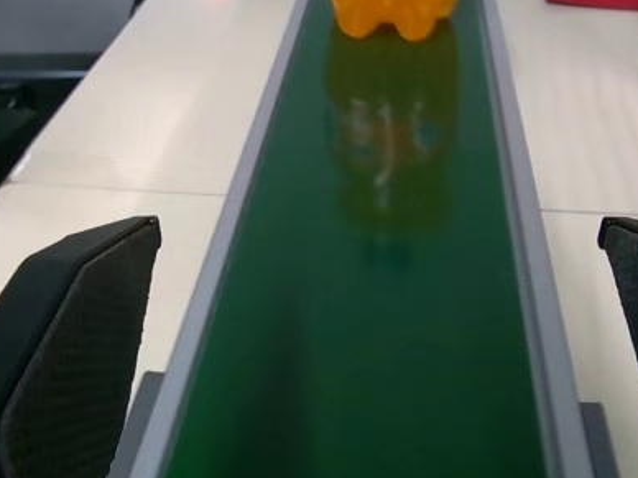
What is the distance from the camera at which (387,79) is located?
25.9cm

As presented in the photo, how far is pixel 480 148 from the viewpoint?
0.222 meters

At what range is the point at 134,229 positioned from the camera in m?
0.095

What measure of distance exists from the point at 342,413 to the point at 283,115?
5.09 inches

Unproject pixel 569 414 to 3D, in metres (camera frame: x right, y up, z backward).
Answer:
(0.056, -0.039, -0.149)

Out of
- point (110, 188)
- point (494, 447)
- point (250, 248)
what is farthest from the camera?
point (110, 188)

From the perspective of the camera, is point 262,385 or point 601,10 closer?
point 262,385

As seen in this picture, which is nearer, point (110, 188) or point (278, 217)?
point (278, 217)

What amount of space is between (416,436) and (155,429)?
0.059 m

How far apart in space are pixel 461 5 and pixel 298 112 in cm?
11.6

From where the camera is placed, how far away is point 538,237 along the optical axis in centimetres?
19.1

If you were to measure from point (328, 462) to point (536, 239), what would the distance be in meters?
0.091

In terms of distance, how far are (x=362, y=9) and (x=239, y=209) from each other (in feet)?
0.408

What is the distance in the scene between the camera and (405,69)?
0.265 meters

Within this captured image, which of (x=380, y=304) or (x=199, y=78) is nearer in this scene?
(x=380, y=304)

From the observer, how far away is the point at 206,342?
0.169 metres

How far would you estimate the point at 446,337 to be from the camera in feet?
0.542

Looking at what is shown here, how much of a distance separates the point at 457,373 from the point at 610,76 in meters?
0.292

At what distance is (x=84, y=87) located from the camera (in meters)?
0.435

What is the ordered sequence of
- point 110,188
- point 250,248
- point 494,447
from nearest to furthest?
point 494,447
point 250,248
point 110,188

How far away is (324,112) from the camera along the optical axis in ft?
0.804

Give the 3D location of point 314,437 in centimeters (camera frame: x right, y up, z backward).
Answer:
(-0.1, -4.4, -14.8)

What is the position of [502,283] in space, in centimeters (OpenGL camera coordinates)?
(4.9, -1.2, -17.7)
